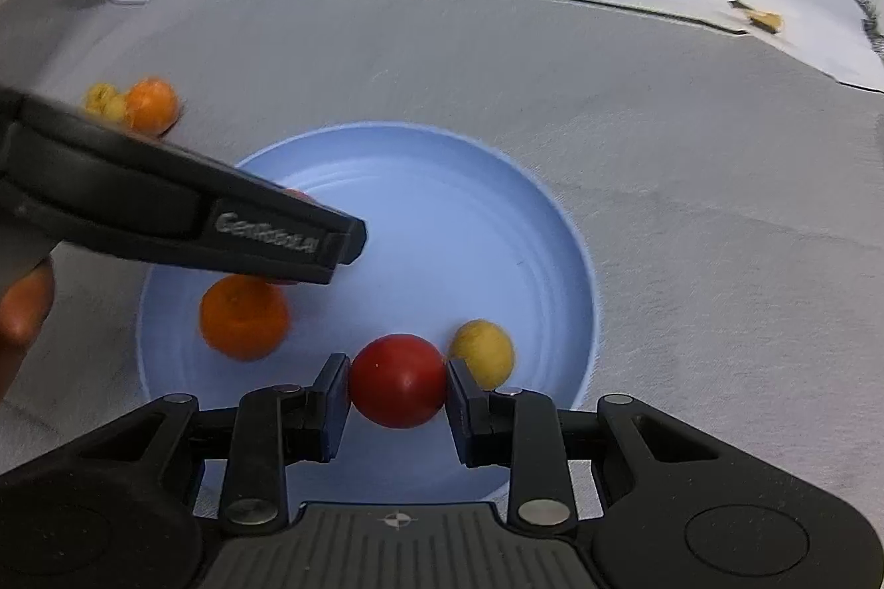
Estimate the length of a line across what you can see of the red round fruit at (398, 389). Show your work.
True size ≈ 2.7 cm
Endpoints: (398, 333), (398, 428)
Size in pixels = 428 - 333 = 95 px
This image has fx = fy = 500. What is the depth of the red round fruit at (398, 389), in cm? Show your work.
Depth = focal length * true size / size in pixels = 500 * 2.7 / 95 = 14.2 cm
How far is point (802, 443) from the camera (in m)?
0.16
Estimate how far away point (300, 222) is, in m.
0.11
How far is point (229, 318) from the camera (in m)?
0.19
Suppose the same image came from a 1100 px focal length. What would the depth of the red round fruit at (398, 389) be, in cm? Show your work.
Depth = focal length * true size / size in pixels = 1100 * 2.7 / 95 = 31.3 cm
